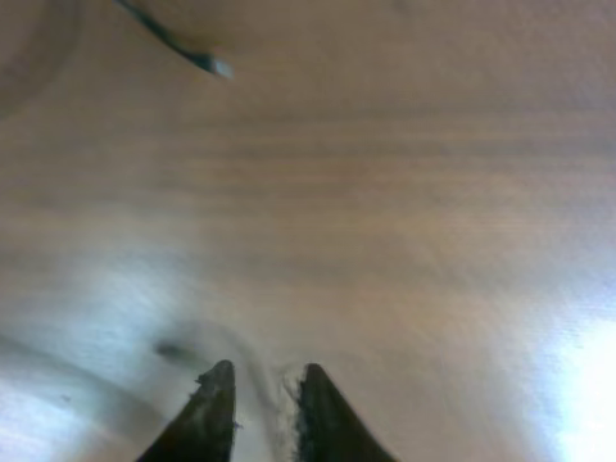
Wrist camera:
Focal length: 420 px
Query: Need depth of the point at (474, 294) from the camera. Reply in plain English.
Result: The camera is separated from the point at (474, 294) by 23.8 centimeters.
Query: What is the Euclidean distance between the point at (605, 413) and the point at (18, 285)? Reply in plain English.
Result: A straight line from the point at (605, 413) to the point at (18, 285) would be 42.2 centimeters long.
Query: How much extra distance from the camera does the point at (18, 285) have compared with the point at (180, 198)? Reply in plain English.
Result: Compared with the point at (180, 198), the point at (18, 285) is farther from the lens by 6.3 centimeters.
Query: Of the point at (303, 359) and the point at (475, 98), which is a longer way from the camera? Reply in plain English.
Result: Looking at the point at (303, 359) and the point at (475, 98), the one further back is the point at (303, 359).
